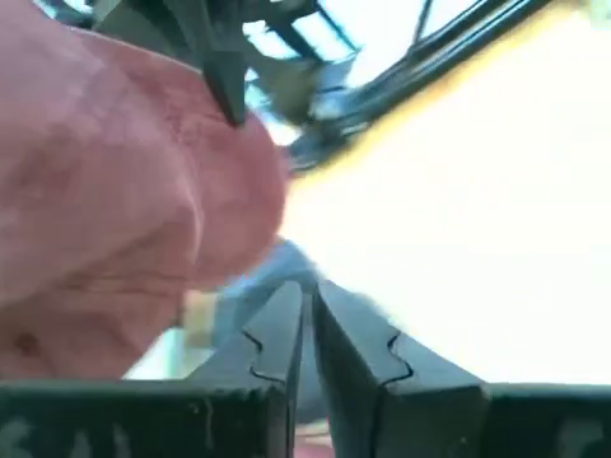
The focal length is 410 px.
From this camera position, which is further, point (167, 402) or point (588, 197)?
point (588, 197)

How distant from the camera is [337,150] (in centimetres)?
71.7

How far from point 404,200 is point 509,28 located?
0.27 m

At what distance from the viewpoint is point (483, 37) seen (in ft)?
1.94

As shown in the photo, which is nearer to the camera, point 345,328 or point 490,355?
point 345,328

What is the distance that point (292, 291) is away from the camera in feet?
0.33

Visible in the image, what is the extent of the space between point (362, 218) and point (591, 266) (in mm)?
292

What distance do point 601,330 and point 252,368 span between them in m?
0.40

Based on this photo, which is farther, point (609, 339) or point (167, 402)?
point (609, 339)

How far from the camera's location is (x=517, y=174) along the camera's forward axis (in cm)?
48.2

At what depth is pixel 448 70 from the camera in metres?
0.62

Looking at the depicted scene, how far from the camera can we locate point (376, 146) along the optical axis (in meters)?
0.67

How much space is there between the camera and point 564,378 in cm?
36.8

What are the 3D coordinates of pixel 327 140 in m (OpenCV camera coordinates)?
(0.035, -0.148, 0.698)

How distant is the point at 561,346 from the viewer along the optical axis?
379mm

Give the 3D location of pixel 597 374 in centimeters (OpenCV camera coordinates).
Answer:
(23.7, 11.9, 35.4)

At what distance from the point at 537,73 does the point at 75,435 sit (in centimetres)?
60.8
